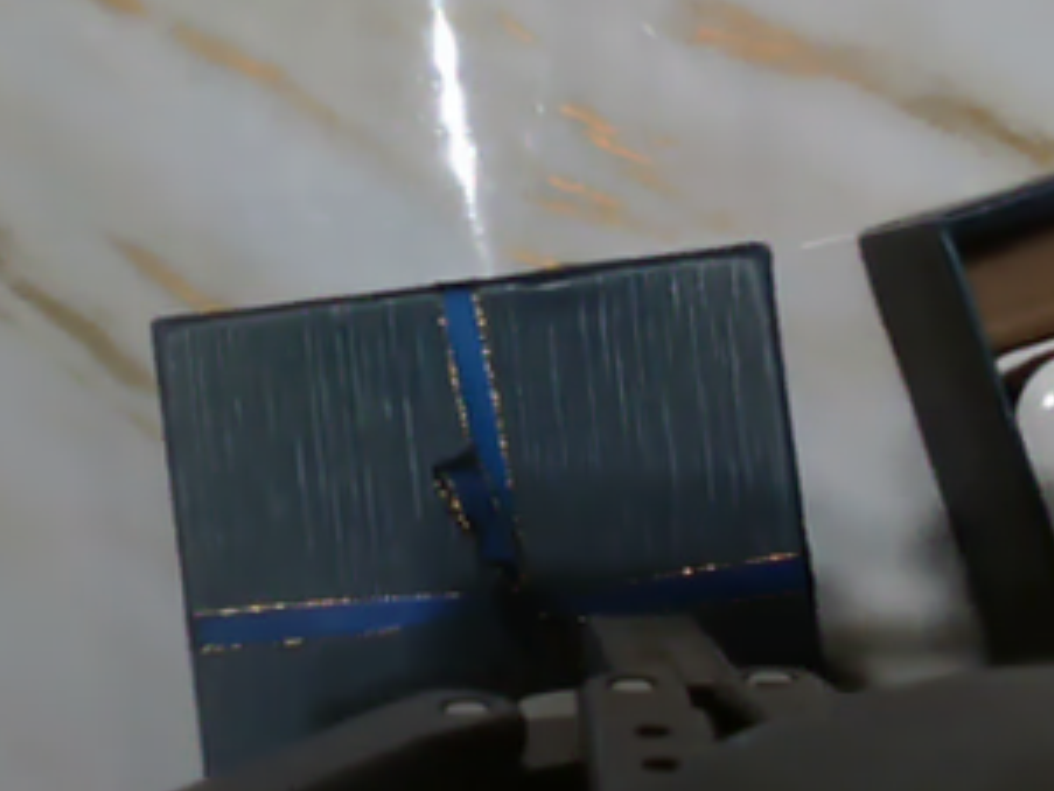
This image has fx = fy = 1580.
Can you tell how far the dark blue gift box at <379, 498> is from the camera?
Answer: Close to 0.379 m.
